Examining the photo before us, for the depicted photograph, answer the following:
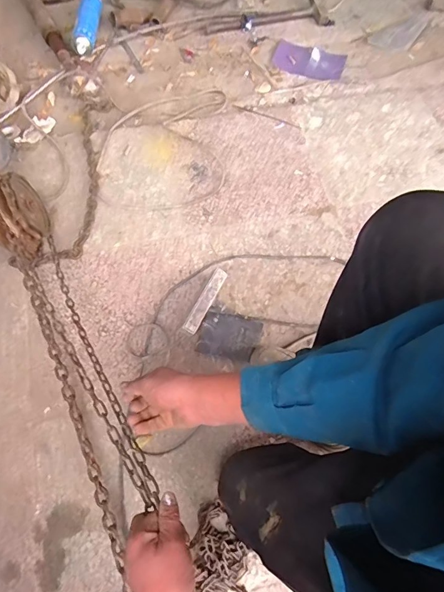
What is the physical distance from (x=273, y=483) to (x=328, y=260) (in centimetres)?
57.7

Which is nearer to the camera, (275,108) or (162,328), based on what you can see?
(162,328)

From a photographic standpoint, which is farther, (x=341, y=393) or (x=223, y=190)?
(x=223, y=190)

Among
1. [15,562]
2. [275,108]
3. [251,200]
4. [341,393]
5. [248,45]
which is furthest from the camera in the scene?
[248,45]

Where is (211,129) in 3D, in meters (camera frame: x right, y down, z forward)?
(-0.028, -0.470, 1.166)

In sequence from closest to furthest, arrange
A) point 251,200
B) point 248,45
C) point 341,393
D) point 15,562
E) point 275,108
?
point 341,393
point 15,562
point 251,200
point 275,108
point 248,45

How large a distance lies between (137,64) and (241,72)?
1.069 ft

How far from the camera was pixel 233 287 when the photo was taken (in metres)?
0.944

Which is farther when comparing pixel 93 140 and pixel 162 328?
pixel 93 140

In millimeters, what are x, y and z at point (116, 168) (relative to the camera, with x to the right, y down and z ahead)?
(-286, -339, 1101)

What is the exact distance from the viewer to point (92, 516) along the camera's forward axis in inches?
28.96

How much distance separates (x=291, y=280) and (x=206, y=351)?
0.279 metres

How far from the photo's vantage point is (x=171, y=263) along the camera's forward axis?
980 mm

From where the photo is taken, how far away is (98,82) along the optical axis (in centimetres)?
124.5

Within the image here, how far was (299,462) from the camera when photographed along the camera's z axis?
1.920 feet

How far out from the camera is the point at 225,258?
97.9 centimetres

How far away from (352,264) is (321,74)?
1.043 meters

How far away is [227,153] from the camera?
1.124 metres

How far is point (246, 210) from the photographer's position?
1.052 m

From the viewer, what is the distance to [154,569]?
0.391 meters

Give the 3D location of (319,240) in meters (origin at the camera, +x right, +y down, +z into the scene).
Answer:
(0.247, -0.139, 1.002)

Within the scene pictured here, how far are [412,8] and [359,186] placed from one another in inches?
31.80

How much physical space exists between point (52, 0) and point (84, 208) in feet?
2.919
